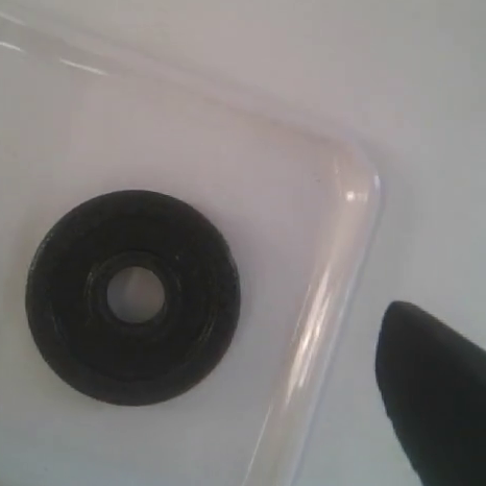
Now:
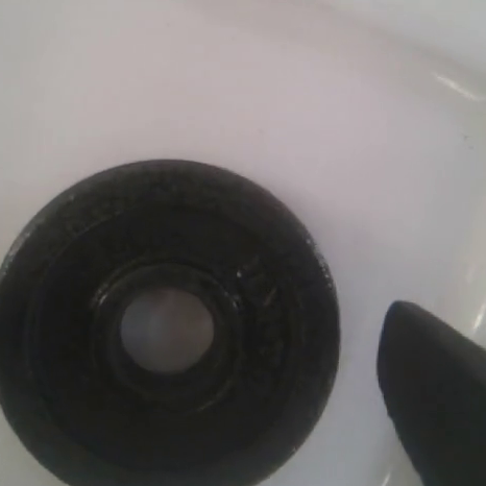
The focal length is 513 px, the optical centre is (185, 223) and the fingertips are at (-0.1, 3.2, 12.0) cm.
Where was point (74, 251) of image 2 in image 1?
[82, 246]
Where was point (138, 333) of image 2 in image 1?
[117, 295]
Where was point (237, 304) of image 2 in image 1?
[177, 276]
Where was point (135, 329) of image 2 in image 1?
[115, 292]
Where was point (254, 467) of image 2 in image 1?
[189, 376]
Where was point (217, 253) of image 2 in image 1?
[167, 248]
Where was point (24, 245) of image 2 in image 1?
[49, 241]
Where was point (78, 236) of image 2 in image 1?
[81, 235]
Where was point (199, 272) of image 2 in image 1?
[153, 256]
